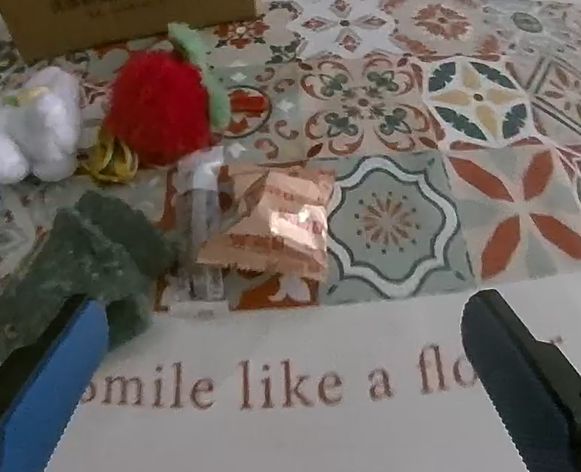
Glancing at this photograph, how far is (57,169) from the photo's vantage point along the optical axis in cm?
28.7

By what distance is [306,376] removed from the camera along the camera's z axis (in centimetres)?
23.8

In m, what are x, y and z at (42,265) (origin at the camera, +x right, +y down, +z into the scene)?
(-0.142, 0.021, 0.241)

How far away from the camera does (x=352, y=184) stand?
0.962ft

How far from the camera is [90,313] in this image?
10.8 centimetres

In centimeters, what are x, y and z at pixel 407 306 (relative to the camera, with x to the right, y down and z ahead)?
(6.5, 4.1, 25.3)

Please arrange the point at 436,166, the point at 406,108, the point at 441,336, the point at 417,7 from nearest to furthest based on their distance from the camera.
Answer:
the point at 441,336 < the point at 436,166 < the point at 406,108 < the point at 417,7

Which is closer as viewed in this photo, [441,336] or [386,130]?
[441,336]

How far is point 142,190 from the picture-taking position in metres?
0.299

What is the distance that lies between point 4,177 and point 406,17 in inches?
13.96

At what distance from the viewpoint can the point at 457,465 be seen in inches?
8.23

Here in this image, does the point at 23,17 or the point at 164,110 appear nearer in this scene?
the point at 164,110

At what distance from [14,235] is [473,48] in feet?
1.287

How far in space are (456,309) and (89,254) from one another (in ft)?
0.681

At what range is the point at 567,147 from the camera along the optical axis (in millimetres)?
299

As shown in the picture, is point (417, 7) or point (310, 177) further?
point (417, 7)

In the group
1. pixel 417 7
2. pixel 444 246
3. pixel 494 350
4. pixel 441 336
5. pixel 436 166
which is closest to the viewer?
pixel 494 350

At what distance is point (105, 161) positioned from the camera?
280 millimetres

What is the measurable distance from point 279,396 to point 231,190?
0.427 ft

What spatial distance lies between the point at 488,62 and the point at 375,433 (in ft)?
0.983

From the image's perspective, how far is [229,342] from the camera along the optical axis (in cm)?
24.8

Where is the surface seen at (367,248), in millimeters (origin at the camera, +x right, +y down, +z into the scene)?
(45, 8, 271)

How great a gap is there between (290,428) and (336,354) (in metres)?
0.047
